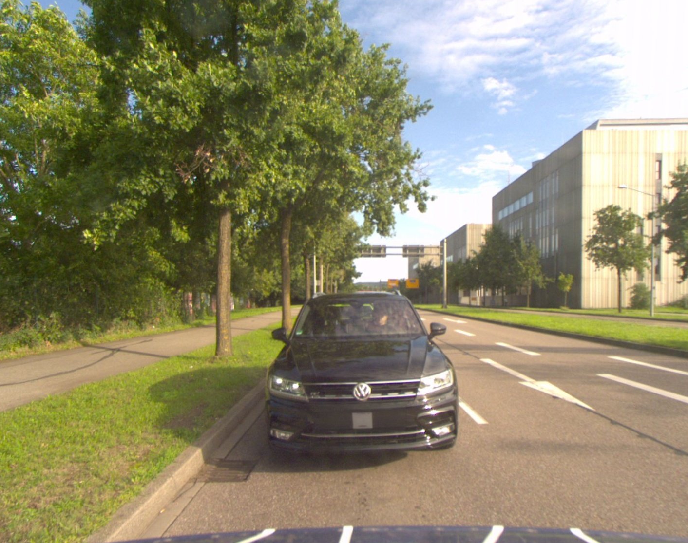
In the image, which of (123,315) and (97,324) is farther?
(123,315)

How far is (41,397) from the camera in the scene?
7127 mm

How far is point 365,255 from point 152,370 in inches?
1434

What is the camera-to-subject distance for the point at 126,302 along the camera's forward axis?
51.0 feet

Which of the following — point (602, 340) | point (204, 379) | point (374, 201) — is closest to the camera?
point (204, 379)

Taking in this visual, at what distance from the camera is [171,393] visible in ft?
24.4

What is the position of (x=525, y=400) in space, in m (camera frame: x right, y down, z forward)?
(2.84, 2.03, 6.78)

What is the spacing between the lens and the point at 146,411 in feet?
20.4

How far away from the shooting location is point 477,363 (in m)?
10.5

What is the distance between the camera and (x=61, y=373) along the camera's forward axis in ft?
29.7

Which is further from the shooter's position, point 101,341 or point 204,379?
point 101,341

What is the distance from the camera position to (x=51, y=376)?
345 inches

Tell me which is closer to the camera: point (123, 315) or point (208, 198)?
point (208, 198)

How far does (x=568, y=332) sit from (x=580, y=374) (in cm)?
802

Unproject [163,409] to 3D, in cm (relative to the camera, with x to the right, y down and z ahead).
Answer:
(-259, 199, 625)

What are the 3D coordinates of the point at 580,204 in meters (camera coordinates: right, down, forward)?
(31.38, -8.69, 59.46)

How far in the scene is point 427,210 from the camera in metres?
17.1

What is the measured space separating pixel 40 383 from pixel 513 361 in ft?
33.6

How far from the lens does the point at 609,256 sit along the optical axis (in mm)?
39088

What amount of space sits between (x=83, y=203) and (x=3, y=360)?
4.77m

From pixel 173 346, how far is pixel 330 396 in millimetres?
11972

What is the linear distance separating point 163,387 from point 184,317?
46.2ft

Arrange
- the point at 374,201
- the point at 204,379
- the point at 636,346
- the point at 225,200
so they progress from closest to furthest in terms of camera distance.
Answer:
the point at 204,379, the point at 225,200, the point at 636,346, the point at 374,201
